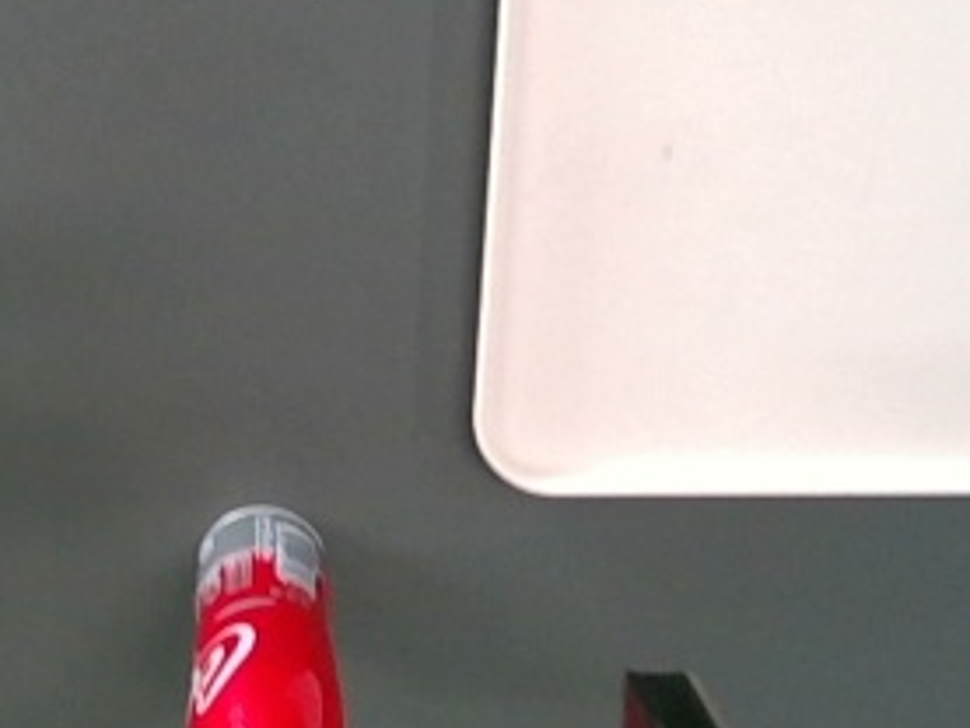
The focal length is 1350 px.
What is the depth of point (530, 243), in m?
0.52
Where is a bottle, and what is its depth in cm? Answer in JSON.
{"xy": [260, 694], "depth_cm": 44.4}
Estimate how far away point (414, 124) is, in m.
0.50
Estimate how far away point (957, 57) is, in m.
0.50
